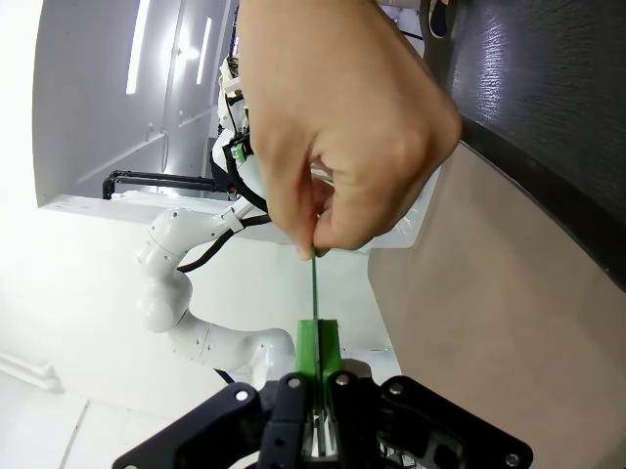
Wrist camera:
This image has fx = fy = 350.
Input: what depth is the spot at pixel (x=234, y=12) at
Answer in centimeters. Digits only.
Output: 512.9
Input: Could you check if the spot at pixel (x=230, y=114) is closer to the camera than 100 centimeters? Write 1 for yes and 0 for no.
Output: 1
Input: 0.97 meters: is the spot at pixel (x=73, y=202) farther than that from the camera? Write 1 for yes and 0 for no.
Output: 1
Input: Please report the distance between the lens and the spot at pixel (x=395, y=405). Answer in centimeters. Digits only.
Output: 9.4
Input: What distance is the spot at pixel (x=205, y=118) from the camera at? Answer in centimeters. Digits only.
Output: 541.7
